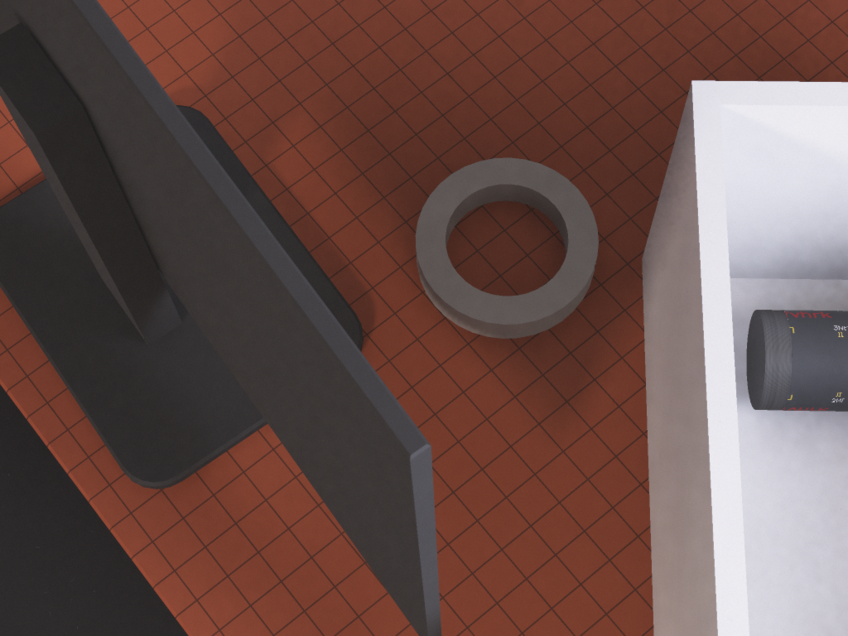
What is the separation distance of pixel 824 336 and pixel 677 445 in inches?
5.57

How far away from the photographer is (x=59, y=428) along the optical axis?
3.044 feet

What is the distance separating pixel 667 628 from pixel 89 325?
15.48 inches

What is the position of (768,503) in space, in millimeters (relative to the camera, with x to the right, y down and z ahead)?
(203, 109, 899)

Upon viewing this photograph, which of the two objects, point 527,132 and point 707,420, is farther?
point 527,132

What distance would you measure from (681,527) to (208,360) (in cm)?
31.8

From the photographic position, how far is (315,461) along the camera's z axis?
0.736 meters

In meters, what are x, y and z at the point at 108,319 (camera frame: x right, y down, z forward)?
(-0.195, 0.001, 0.943)

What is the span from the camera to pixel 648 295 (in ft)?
3.026

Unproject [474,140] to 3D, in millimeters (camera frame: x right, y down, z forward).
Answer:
(33, -116, 995)

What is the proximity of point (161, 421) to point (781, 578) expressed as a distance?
0.377 metres

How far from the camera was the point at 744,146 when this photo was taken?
0.790 metres

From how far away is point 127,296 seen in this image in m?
0.866

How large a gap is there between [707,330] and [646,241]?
0.264m

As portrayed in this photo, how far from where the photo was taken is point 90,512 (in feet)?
5.497

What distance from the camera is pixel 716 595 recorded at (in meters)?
0.663

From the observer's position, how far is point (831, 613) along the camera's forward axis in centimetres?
87.4

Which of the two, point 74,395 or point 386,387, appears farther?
point 74,395

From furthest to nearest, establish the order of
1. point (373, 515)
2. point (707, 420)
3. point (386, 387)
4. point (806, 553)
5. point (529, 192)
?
1. point (529, 192)
2. point (806, 553)
3. point (707, 420)
4. point (373, 515)
5. point (386, 387)

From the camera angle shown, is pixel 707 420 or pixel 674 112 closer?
pixel 707 420

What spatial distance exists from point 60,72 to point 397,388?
317mm

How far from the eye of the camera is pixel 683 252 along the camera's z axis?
0.777 meters

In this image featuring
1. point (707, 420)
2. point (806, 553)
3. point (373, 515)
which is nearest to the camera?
point (373, 515)
